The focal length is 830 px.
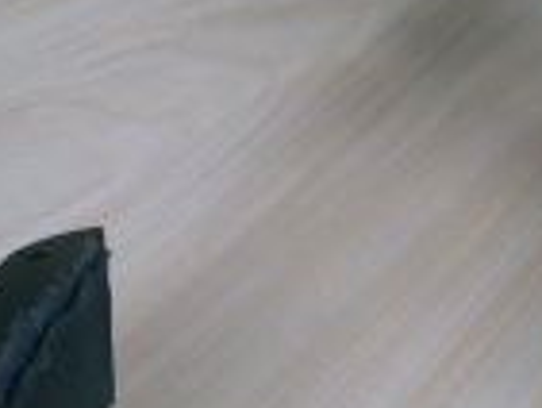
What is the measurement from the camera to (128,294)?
20.0 cm

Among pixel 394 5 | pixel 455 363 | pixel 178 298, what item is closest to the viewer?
pixel 178 298

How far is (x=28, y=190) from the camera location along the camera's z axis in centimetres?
20.4

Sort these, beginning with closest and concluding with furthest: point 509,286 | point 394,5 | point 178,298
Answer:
point 178,298 → point 509,286 → point 394,5

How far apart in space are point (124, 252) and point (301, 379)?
54mm

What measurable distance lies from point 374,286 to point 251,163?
0.049m

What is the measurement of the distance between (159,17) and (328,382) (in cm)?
11.9

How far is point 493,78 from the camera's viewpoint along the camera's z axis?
0.306 m

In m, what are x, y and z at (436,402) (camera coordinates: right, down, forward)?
(0.044, 0.053, 0.220)

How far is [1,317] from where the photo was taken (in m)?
0.078

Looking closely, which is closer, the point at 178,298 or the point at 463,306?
the point at 178,298

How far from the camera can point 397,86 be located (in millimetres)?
280

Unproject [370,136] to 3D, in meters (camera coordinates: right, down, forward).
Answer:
(0.032, -0.021, 0.263)

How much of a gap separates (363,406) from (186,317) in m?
0.051

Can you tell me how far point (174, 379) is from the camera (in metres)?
0.193

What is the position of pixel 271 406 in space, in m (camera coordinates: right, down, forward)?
(0.000, 0.049, 0.200)

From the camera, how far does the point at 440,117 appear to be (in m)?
0.282

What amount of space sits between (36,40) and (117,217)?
5.6 cm

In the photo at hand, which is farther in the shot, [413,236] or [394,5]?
[394,5]

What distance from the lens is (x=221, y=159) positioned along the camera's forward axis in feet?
0.764

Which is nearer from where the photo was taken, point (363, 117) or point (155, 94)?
point (155, 94)

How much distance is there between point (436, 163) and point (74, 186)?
119 millimetres

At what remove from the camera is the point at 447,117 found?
28.3cm
